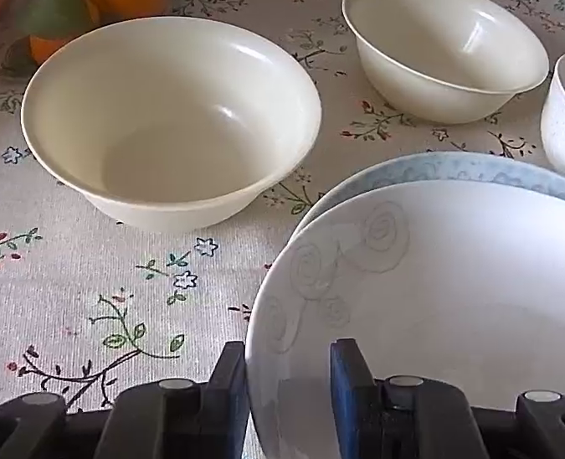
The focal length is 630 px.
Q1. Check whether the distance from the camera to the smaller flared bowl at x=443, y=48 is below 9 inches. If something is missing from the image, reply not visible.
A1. No.

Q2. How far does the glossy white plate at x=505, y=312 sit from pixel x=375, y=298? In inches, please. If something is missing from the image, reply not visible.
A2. 2.0

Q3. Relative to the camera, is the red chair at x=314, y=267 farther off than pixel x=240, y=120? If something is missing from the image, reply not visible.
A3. not visible

